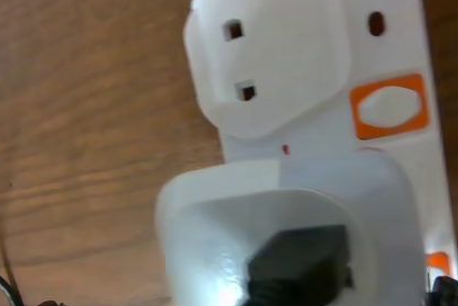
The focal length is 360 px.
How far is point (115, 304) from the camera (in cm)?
18.3
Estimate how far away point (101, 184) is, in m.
0.171
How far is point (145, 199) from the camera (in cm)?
16.5
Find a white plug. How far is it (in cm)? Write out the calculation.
Location: (270, 57)
Edges: (190, 63), (350, 63)
Span in the image = 350 - 190 = 160 px
Real span ~ 4.8 cm
Depth = focal length * real span / span in the image = 360 * 4.8 / 160 = 10.8 cm
